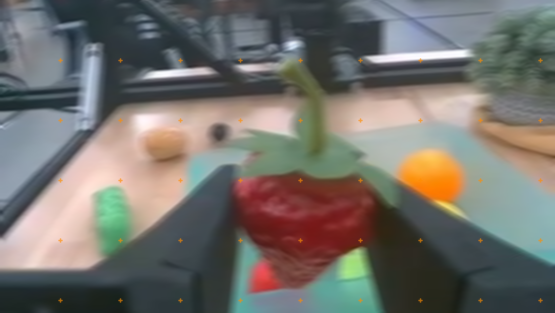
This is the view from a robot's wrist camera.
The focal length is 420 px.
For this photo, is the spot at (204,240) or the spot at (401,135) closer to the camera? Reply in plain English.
Between the spot at (204,240) and the spot at (401,135), the one that comes first in depth is the spot at (204,240).
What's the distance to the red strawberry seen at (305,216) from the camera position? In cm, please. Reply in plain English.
The photo places the red strawberry seen at (305,216) at a depth of 7.9 cm.
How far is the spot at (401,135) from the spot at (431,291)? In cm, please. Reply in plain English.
The segment joining the spot at (401,135) and the spot at (431,291) has a length of 35.5 cm.
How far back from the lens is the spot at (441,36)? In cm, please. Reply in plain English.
Looking through the camera, the spot at (441,36) is about 358.0 cm away.
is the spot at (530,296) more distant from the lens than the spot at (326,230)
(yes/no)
No.
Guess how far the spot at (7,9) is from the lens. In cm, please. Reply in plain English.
The depth at the spot at (7,9) is 467.8 cm.
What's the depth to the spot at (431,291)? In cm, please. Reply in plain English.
From where the picture was taken, the spot at (431,291) is about 7.0 cm away.
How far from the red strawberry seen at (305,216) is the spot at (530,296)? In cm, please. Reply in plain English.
The distance of the spot at (530,296) from the red strawberry seen at (305,216) is about 3.8 cm.
